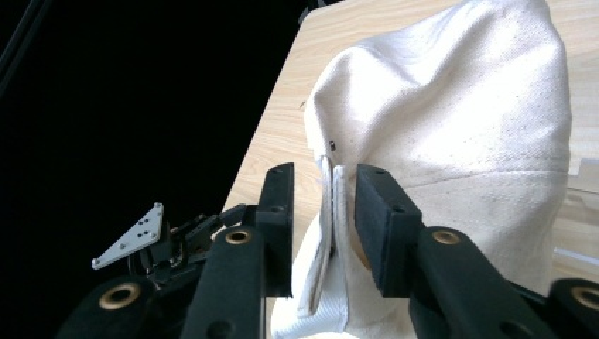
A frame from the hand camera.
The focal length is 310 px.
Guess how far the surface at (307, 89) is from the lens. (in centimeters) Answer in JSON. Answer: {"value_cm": 55.2}
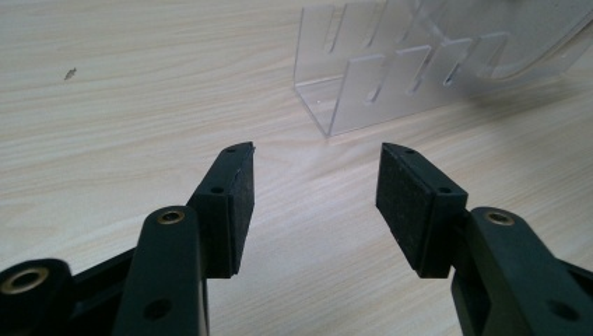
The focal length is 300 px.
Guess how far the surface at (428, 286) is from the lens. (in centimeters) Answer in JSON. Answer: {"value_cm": 17.4}
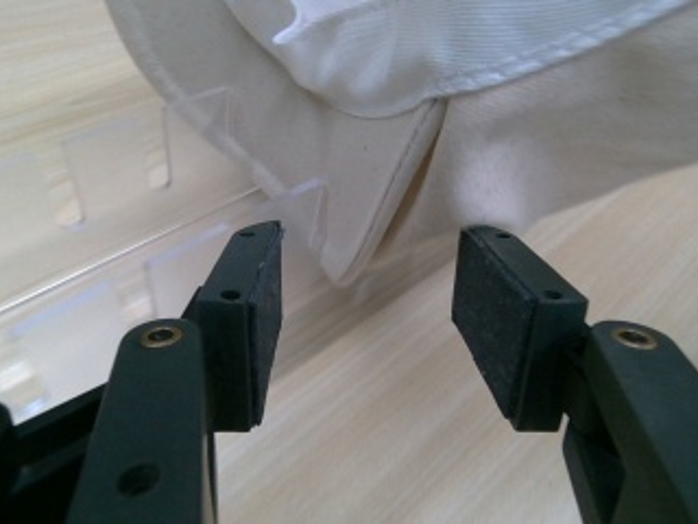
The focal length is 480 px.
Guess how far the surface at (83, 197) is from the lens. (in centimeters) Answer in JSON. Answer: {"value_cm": 18.5}
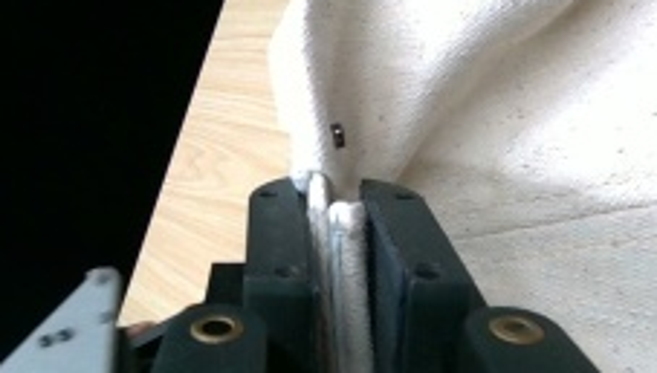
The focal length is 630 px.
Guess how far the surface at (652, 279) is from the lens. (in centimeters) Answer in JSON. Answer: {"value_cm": 17.9}
